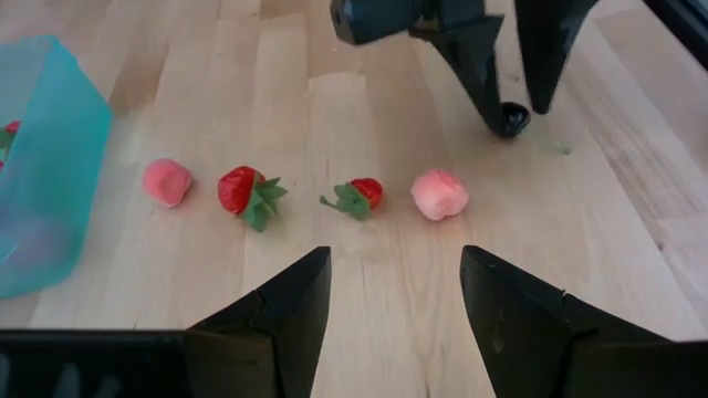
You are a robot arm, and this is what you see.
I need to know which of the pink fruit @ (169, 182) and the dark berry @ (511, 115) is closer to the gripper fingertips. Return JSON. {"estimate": "dark berry"}
